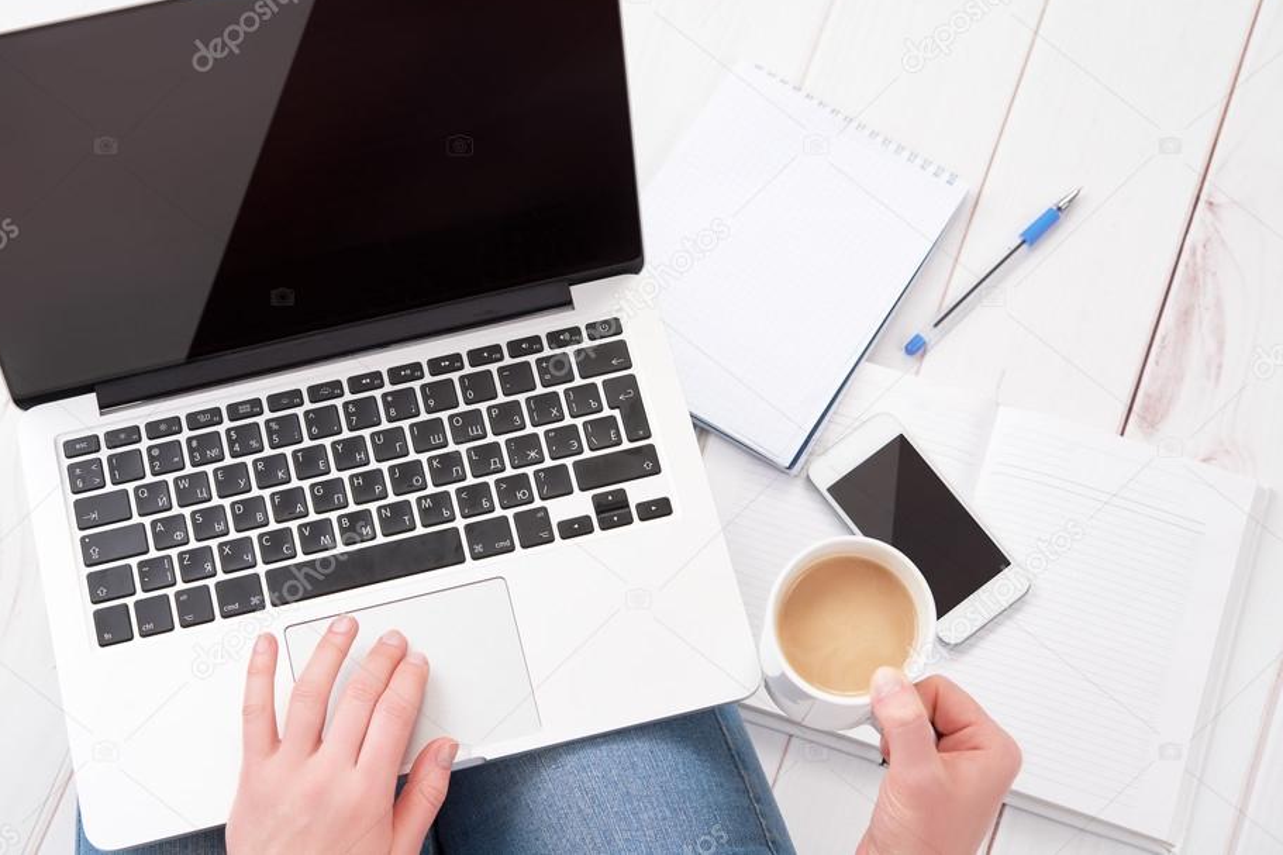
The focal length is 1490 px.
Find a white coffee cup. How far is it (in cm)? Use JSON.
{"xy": [818, 699], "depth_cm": 66.6}
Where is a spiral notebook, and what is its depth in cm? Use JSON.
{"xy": [782, 257], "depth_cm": 83.3}
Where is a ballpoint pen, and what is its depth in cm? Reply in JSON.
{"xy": [989, 275], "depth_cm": 83.7}
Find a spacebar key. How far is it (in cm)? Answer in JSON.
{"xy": [364, 565], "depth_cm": 69.8}
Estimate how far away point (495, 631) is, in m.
0.697
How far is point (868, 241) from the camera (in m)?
0.831
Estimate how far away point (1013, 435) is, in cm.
81.3
